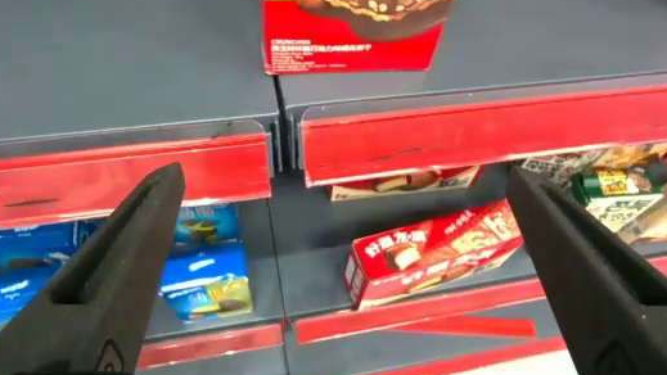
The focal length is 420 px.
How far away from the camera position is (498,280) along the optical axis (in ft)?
2.19

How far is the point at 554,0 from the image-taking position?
30.9cm

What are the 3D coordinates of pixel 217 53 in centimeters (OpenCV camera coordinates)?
(-7.2, -8.3, 25.7)

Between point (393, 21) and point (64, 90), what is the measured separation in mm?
188

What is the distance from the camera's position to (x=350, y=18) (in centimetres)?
22.0

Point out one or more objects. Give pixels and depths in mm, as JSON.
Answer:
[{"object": "wafer box", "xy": [351, 12], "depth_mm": 217}]

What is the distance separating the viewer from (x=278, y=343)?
0.62 m

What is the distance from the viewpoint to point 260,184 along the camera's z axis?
0.805 feet

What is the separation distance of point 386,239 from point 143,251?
488mm

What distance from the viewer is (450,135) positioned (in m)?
0.26

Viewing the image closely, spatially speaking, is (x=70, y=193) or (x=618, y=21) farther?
(x=618, y=21)

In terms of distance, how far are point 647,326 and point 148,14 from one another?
0.30m

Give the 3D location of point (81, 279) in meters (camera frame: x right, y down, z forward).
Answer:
(-0.050, 0.018, 0.081)

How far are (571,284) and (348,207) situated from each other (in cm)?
61.3

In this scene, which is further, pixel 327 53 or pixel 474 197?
pixel 474 197

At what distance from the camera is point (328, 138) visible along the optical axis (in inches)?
9.50

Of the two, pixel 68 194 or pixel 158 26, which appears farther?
pixel 158 26

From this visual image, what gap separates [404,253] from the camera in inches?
21.92
